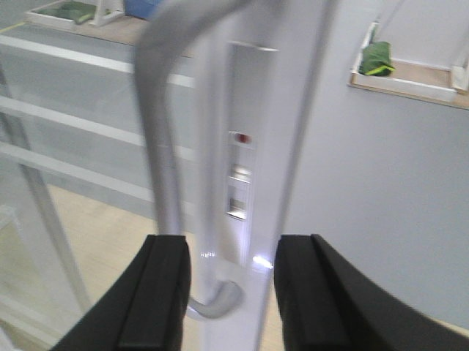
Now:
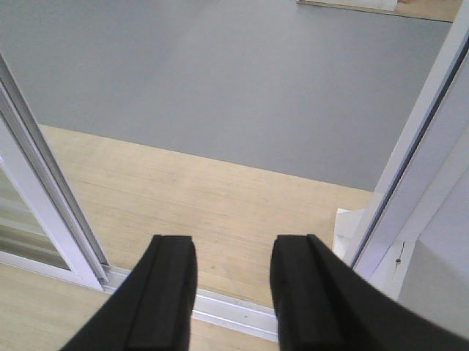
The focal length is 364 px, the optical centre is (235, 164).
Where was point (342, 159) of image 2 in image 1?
[394, 272]
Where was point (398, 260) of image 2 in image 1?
out of view
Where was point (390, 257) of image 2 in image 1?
out of view
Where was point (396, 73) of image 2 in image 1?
[451, 172]
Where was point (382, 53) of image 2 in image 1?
[434, 147]
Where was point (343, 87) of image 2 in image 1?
[392, 182]
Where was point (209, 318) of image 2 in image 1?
out of view
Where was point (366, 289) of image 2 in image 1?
on the gripper
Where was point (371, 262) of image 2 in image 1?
out of view
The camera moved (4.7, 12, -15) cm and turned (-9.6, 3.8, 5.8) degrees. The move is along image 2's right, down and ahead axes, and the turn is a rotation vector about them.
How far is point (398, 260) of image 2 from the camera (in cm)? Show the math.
Same point in image 1: out of view, so can't triangulate
Estimated depth: about 56.3 cm
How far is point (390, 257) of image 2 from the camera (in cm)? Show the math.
Same point in image 1: out of view, so can't triangulate
Estimated depth: about 56.9 cm
